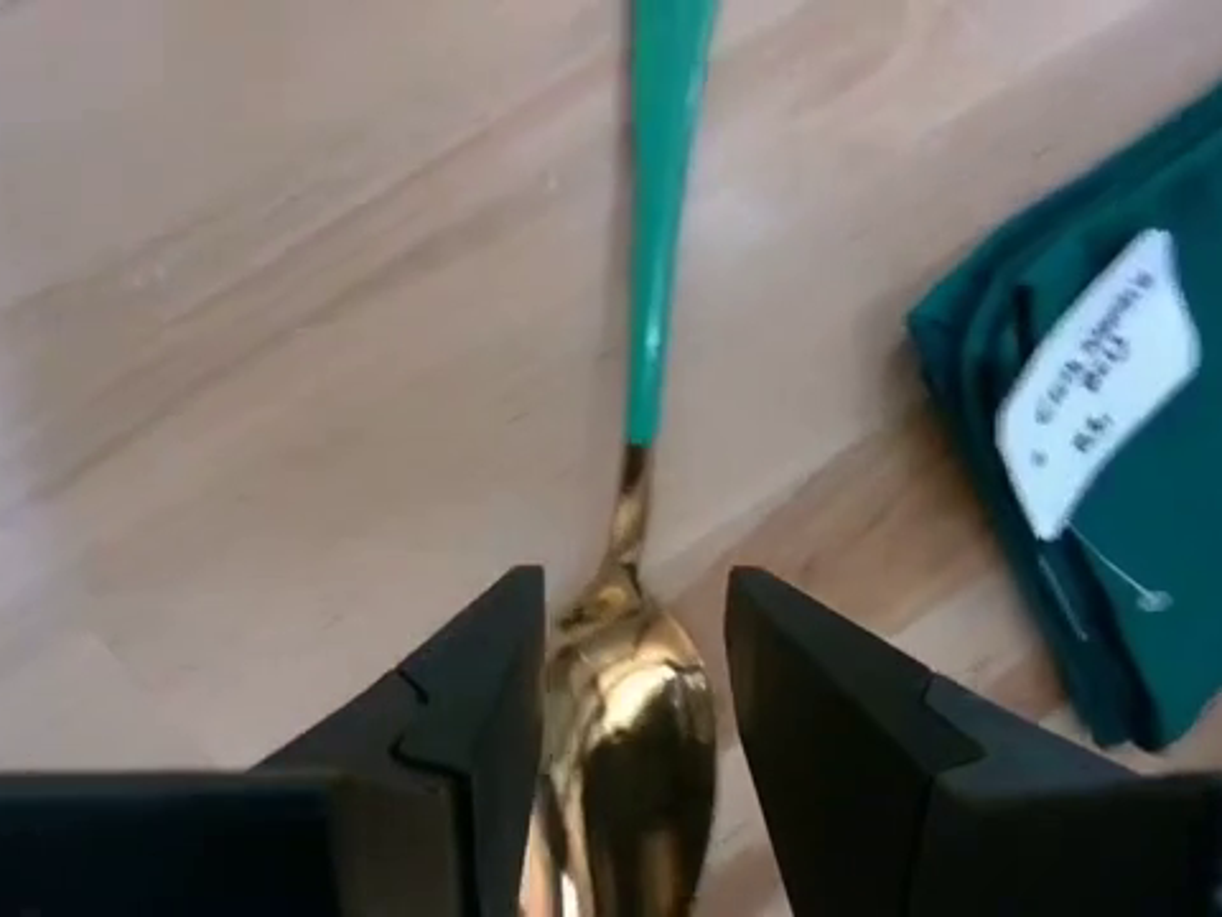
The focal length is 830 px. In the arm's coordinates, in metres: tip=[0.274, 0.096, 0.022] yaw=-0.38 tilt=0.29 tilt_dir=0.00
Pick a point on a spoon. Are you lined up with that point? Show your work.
Spoon: pixel (630, 727)
Spot straight below the gripper: (578, 527)
Gap right in the image ≈ 0.003 m
Gap up in the image ≈ -0.029 m
Image right, in the arm's axes = (cos(yaw), sin(yaw)) = (cos(-0.38), sin(-0.38)) = (0.929, -0.371)
Image up, in the arm's axes = (-sin(yaw), cos(yaw)) = (0.371, 0.929)
Move = gap right × image right + gap up × image up = 0.003 × (0.929, -0.371) + (-0.029) × (0.371, 0.929) = (-0.008, -0.028) m
Goal = tip + move = (0.274, 0.096) + (-0.008, -0.028) = (0.266, 0.068) m
Length of the move = √((-0.008)² + (-0.028)²) = 0.029 m
Lined up (within 0.02 m)? 0.029 ≥ 0.02, so no
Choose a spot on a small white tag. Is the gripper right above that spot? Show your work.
Small white tag: pixel (1111, 368)
Spot straight below the gripper: (578, 527)
Gap right in the image ≈ 0.098 m
Gap up in the image ≈ 0.025 m
Image right, in the arm's axes = (cos(yaw), sin(yaw)) = (cos(-0.38), sin(-0.38)) = (0.929, -0.371)
Image up, in the arm's axes = (-sin(yaw), cos(yaw)) = (0.371, 0.929)
Move = gap right × image right + gap up × image up = 0.098 × (0.929, -0.371) + 0.025 × (0.371, 0.929) = (0.100, -0.013) m
Goal = tip + move = (0.274, 0.096) + (0.100, -0.013) = (0.374, 0.083) m
Length of the move = √(0.100² + (-0.013)²) = 0.101 m
Lined up (within 0.02 m)? 0.101 ≥ 0.02, so no
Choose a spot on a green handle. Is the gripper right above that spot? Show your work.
Green handle: pixel (658, 103)
Spot straight below the gripper: (578, 527)
Gap right in the image ≈ 0.012 m
Gap up in the image ≈ 0.069 m
Image right, in the arm's axes = (cos(yaw), sin(yaw)) = (cos(-0.38), sin(-0.38)) = (0.929, -0.371)
Image up, in the arm's axes = (-sin(yaw), cos(yaw)) = (0.371, 0.929)
Move = gap right × image right + gap up × image up = 0.012 × (0.929, -0.371) + 0.069 × (0.371, 0.929) = (0.037, 0.060) m
Goal = tip + move = (0.274, 0.096) + (0.037, 0.060) = (0.311, 0.156) m
Length of the move = √(0.037² + 0.060²) = 0.070 m
Lined up (within 0.02 m)? 0.070 ≥ 0.02, so no
